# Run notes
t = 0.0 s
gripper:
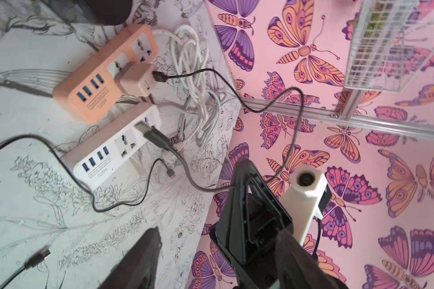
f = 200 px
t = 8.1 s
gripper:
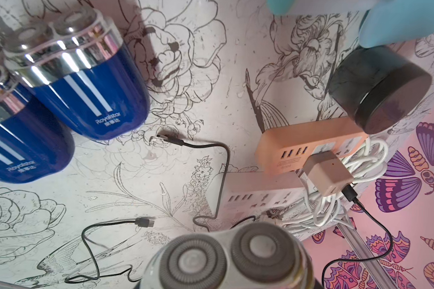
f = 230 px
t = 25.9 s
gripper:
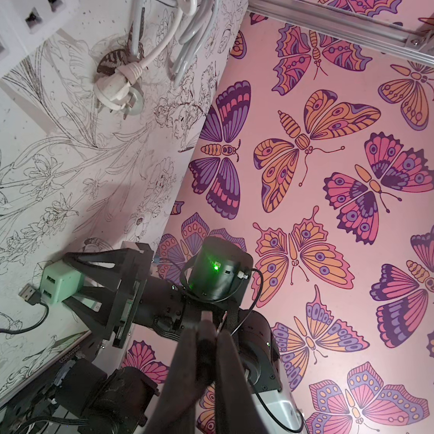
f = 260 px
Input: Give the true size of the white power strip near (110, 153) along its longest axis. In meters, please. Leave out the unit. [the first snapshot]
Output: 0.154
